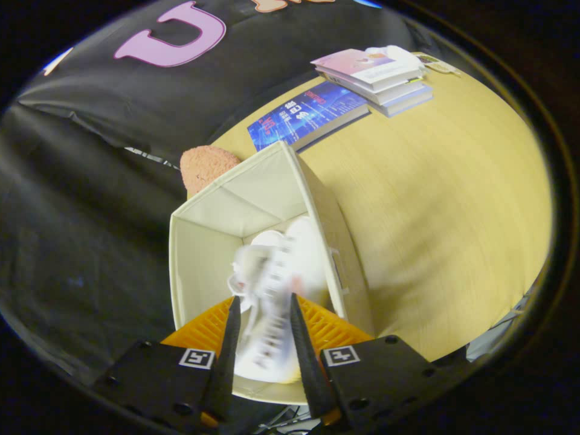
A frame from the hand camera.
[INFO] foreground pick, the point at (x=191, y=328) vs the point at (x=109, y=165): the point at (x=191, y=328)
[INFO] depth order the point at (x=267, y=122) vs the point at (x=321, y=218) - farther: the point at (x=267, y=122)
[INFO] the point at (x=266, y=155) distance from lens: 0.195 metres
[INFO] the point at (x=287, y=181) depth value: 0.244 metres
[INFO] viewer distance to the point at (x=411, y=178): 0.280 metres
